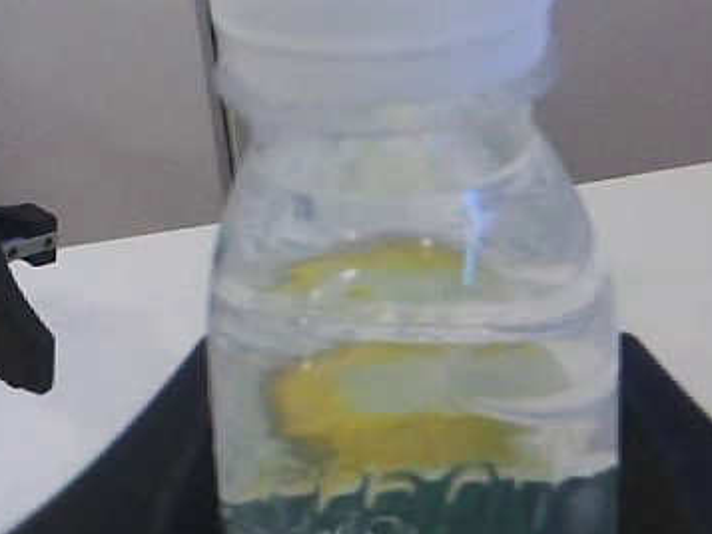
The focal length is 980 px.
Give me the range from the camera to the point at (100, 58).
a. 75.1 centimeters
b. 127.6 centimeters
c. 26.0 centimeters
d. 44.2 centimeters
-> b. 127.6 centimeters
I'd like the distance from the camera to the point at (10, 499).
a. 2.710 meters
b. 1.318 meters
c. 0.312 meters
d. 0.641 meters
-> d. 0.641 meters
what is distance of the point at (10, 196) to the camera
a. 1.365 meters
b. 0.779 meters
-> a. 1.365 meters
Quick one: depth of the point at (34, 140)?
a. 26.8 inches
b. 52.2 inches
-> b. 52.2 inches
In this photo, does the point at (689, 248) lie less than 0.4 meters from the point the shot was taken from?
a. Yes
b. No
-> b. No
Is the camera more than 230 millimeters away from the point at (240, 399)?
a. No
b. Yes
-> a. No
